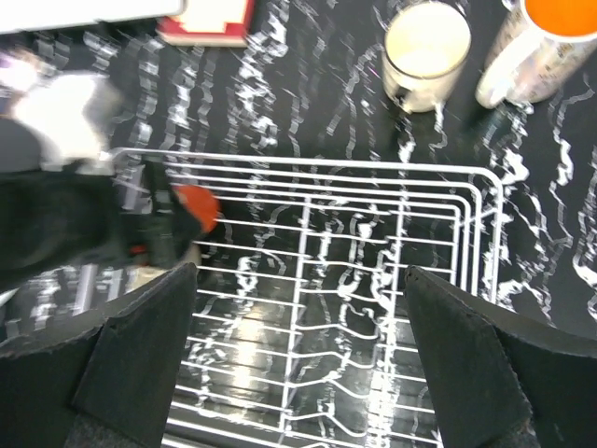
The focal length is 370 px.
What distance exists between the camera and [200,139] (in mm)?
513

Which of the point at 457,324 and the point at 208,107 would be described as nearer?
the point at 457,324

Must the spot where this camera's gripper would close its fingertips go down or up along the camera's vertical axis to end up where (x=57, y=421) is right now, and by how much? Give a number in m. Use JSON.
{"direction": "down", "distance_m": 0.017}

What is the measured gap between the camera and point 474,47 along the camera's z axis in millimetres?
456

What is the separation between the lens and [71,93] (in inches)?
10.23

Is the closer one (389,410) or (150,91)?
(389,410)

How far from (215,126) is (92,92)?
0.243m

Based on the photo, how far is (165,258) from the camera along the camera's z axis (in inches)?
12.23

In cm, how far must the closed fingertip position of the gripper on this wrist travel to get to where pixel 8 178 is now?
16.4

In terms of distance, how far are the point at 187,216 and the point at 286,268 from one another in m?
0.155

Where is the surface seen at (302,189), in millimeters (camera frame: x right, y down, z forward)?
(1, -50, 471)

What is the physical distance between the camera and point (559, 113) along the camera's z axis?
424mm

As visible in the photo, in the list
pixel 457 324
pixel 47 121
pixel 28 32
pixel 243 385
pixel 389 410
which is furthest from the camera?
pixel 28 32

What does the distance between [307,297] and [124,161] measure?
0.332 metres

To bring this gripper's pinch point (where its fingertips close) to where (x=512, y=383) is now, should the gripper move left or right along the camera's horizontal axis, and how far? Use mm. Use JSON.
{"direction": "right", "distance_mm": 44}

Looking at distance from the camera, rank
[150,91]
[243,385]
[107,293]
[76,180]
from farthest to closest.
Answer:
[150,91] → [107,293] → [243,385] → [76,180]

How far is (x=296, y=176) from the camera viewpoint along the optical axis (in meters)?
0.475

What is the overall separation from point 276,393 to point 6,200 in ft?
1.142

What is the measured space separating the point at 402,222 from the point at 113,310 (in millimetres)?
384

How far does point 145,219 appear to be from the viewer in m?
0.299

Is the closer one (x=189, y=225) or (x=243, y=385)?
(x=189, y=225)

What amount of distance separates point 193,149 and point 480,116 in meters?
0.378

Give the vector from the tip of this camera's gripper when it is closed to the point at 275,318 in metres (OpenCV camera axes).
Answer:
(-0.031, 0.093, 0.304)

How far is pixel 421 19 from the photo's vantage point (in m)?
0.387

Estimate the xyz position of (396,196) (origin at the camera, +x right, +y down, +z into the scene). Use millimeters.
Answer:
(116, -38, 446)

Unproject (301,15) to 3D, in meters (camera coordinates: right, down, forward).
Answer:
(-0.001, -0.300, 0.512)

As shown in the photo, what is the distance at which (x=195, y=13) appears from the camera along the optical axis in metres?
0.528
